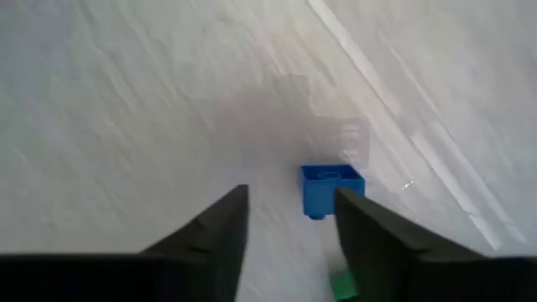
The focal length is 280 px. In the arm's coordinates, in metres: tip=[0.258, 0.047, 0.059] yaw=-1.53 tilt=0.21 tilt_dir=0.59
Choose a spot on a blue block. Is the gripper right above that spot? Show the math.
Blue block: at (325, 177)
Spot straight below the gripper: (295, 160)
Error right in the picture: about 0.017 m
Error up in the picture: about -0.004 m
Picture right, in the arm's axes = (cos(yaw), sin(yaw)) = (cos(-1.53), sin(-1.53)) = (0.041, -0.999)
Picture up, in the arm's axes = (-sin(yaw), cos(yaw)) = (0.999, 0.041)
Move = error right * picture right + error up * picture up = 0.017 * (0.041, -0.999) + (-0.004) * (0.999, 0.041) = (-0.003, -0.017) m
Target = tip + move = (0.258, 0.047) + (-0.003, -0.017) = (0.255, 0.030) m
Distance to move = sqrt((-0.003)^2 + (-0.017)^2) = 0.017 m
Lined up (within 0.02 m)? 0.017 < 0.02, so yes
